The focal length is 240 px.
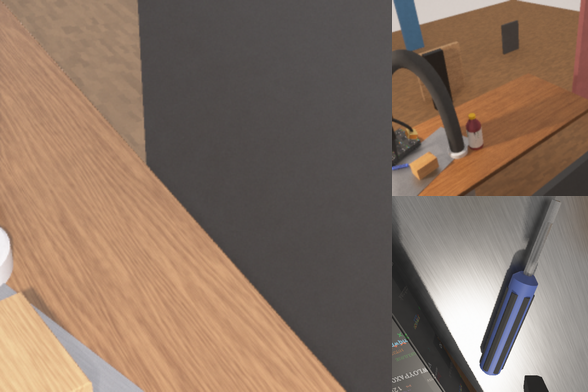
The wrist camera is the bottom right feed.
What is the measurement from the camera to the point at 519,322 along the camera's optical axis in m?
0.132

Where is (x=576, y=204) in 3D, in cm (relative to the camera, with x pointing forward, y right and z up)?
(12.1, 4.3, 4.4)

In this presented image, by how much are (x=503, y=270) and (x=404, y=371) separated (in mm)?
75

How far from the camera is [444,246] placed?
12.7 centimetres

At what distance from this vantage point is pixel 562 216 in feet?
0.406

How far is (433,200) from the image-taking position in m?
0.117

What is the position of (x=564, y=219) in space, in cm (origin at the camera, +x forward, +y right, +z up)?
(12.4, 3.8, 3.8)

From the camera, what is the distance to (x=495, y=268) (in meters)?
0.134

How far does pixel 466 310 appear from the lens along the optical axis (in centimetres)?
14.4

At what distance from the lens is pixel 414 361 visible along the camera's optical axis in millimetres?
123

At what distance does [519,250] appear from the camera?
0.130m

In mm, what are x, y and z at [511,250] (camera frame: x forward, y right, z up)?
(130, 11, 23)

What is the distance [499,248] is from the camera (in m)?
0.129
